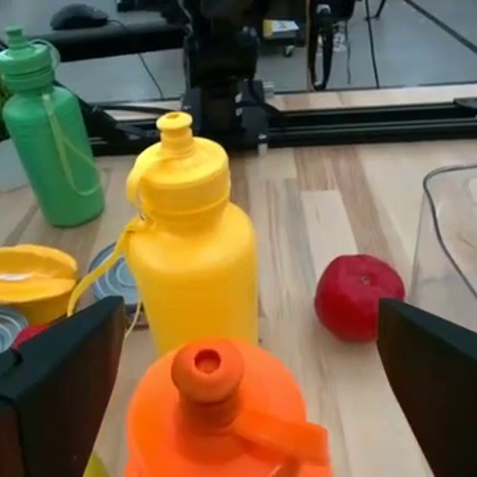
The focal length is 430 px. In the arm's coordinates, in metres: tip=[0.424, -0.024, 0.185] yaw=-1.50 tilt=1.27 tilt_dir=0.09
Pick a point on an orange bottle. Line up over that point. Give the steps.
Orange bottle: pixel (216, 403)
Going straight down, the gripper lands at: (253, 351)
Offset right in the image ≈ -0.010 m
Offset up in the image ≈ -0.021 m
Image right, in the arm's axes = (cos(yaw), sin(yaw)) = (cos(-1.50), sin(-1.50)) = (0.071, -0.997)
Image up, in the arm's axes = (-sin(yaw), cos(yaw)) = (0.997, 0.071)
Move = offset right * image right + offset up * image up = -0.010 * (0.071, -0.997) + (-0.021) * (0.997, 0.071) = (-0.022, 0.008) m
Goal = tip + move = (0.424, -0.024) + (-0.022, 0.008) = (0.402, -0.016) m
Distance to move = sqrt((-0.022)^2 + 0.008^2) = 0.023 m
Already lined up (within 0.02 m)? 0.023 >= 0.02, so no
